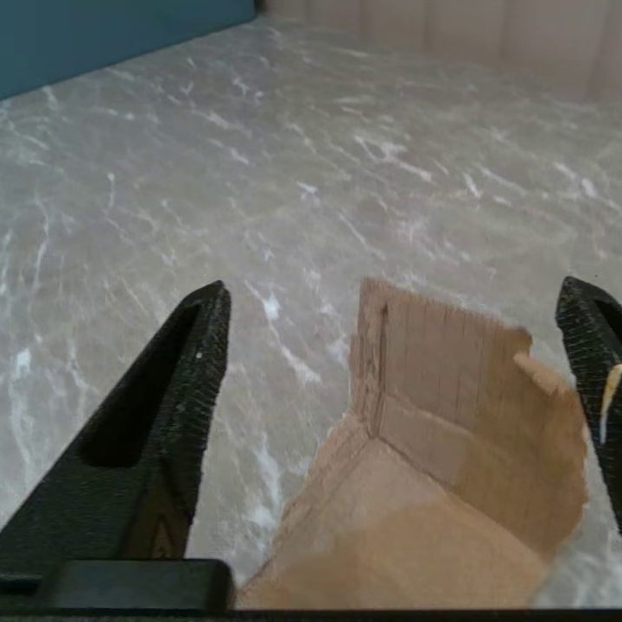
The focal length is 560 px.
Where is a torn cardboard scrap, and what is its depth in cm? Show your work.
Pixel: (433, 517)
Opposite edges: (324, 445), (565, 540)
Size in pixels = √((565 - 324)² + (540 - 445)²) = 259 px
Physical size ≈ 7.9 cm
Depth = focal length × physical size / size in pixels = 560 × 7.9 / 259 = 17.1 cm
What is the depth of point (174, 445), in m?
0.08
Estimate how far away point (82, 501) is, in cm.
6.8
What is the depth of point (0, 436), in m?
0.20
